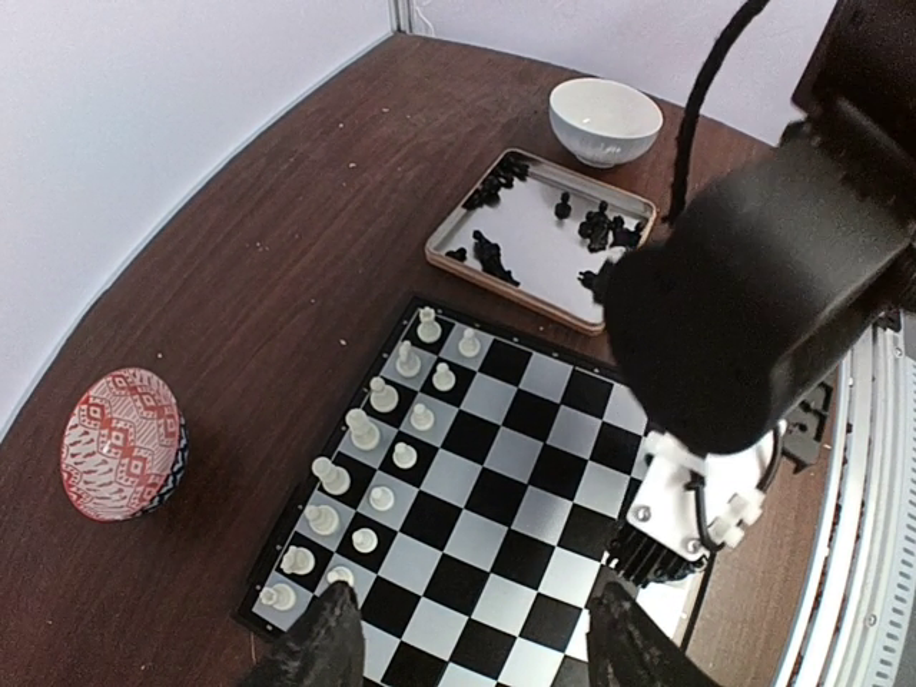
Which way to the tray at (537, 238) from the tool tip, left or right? right
